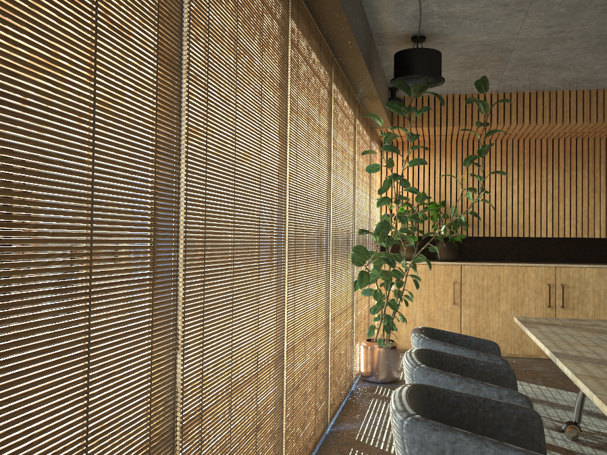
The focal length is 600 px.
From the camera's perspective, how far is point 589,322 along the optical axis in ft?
15.4

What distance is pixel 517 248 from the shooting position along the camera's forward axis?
8.85 m

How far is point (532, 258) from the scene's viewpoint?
8.80 meters

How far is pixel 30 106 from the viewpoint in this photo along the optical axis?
1.30 meters

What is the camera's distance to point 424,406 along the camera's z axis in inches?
101

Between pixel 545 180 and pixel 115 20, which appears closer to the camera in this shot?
pixel 115 20

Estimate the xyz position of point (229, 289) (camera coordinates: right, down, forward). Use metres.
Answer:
(-0.31, 0.26, 2.53)

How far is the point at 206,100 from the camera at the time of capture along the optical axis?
2.29 m

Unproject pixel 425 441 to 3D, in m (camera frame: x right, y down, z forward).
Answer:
(0.43, 0.75, 2.08)

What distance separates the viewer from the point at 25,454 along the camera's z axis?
130 cm

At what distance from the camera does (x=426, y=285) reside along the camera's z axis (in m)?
8.34

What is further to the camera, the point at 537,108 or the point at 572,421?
the point at 537,108

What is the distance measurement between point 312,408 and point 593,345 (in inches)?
74.9

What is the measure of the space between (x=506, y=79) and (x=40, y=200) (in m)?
5.29

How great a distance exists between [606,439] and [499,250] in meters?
4.46

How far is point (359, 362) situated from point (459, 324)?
212 centimetres

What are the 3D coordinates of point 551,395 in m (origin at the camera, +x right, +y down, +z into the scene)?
(2.54, 1.71, 6.06)

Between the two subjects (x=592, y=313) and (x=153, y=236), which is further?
(x=592, y=313)

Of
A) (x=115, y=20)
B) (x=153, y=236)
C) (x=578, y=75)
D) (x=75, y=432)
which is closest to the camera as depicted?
(x=75, y=432)

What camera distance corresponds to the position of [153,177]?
6.09 ft

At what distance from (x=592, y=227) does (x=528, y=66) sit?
3.09 meters

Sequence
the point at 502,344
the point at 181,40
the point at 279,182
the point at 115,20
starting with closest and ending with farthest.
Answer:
1. the point at 115,20
2. the point at 181,40
3. the point at 279,182
4. the point at 502,344

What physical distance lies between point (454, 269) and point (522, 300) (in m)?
1.00
